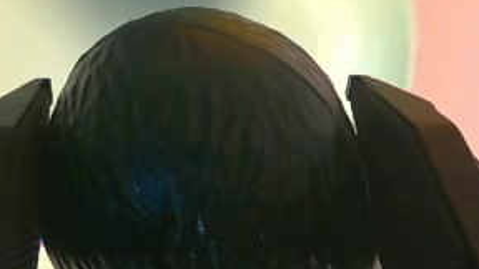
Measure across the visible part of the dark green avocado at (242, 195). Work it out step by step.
True span ~ 5.2 cm
Endpoints: (40, 195), (366, 195)
Apparent span = 366 - 40 = 326 px
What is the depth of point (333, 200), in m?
0.098
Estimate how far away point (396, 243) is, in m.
0.098
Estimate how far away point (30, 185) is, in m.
0.104
